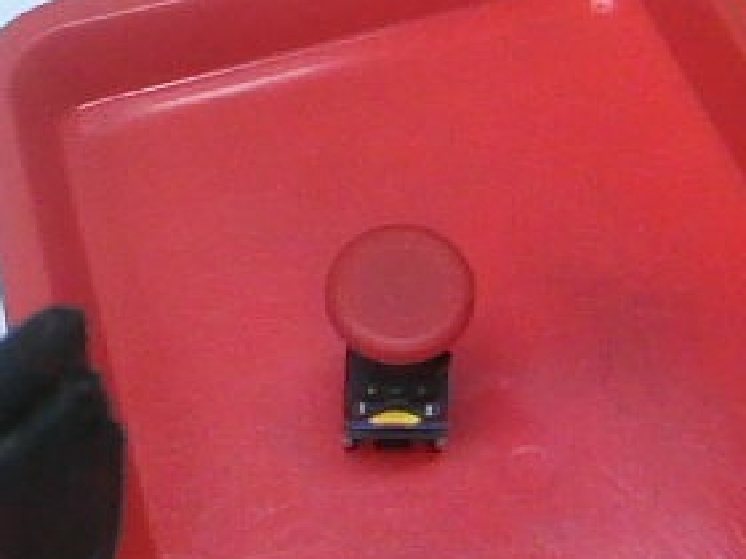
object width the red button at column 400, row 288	1.4 inches
